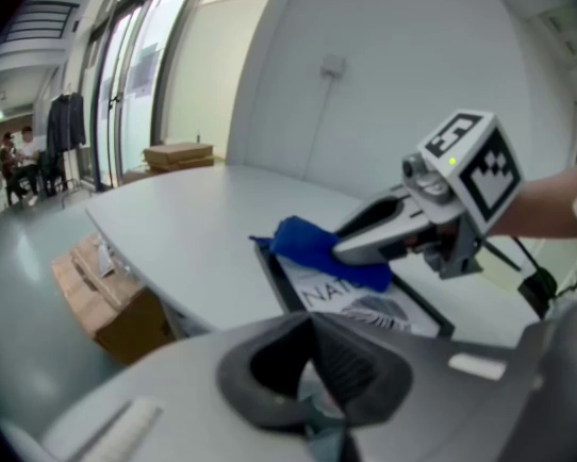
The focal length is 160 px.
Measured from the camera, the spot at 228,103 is 91 centimetres away.
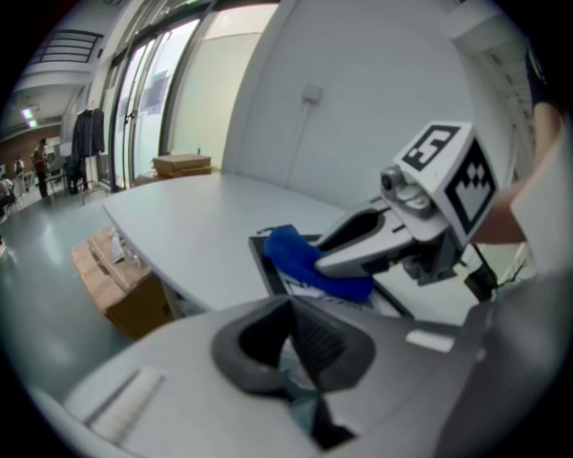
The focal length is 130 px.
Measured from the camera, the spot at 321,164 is 61 centimetres away.
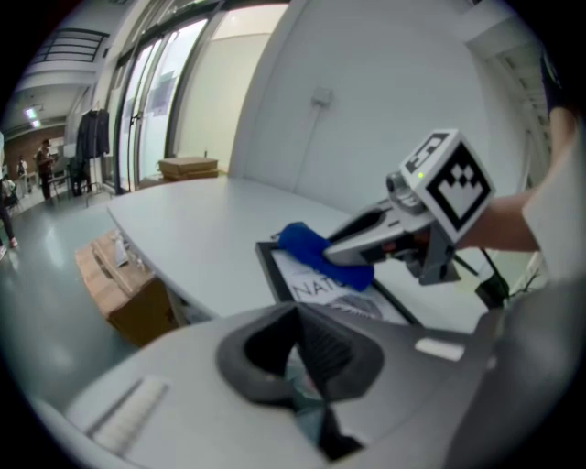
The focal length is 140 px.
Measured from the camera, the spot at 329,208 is 59 centimetres away.
